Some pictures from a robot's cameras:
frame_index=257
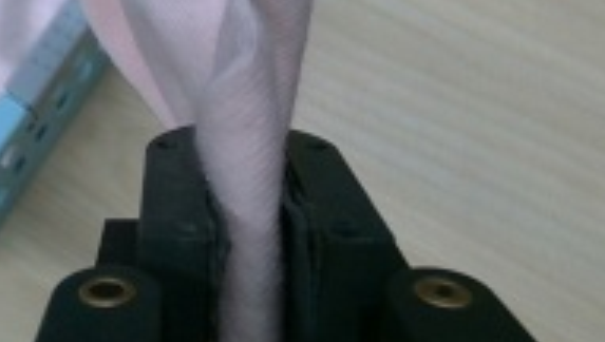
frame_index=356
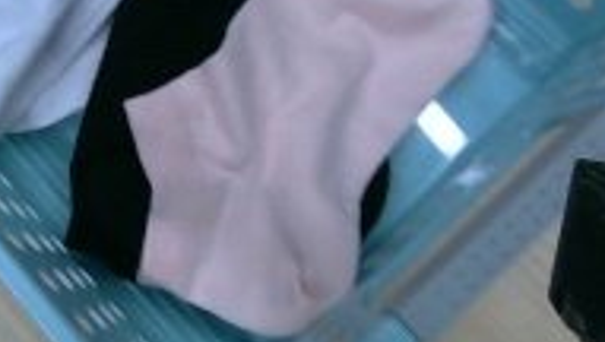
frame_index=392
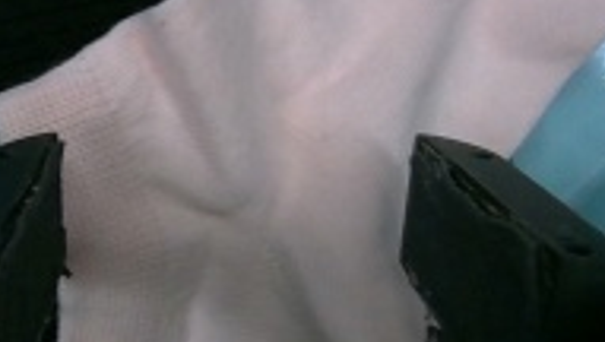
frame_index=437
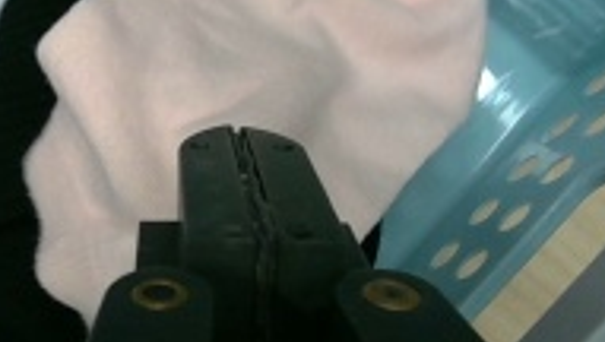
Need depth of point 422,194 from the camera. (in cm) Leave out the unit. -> 20.5
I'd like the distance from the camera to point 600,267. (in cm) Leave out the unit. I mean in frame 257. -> 28.6
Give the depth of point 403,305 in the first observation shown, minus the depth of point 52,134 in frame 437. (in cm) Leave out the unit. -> -8.0
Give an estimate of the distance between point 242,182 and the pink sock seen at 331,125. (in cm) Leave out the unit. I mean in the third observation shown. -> 1.8
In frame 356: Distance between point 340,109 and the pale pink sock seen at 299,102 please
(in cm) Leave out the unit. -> 1.6
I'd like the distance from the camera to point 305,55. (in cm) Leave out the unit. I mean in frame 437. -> 13.9
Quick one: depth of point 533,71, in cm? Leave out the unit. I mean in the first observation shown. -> 30.3
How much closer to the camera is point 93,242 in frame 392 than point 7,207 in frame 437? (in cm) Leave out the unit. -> 4.3
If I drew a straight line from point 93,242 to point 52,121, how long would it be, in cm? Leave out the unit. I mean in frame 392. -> 2.2
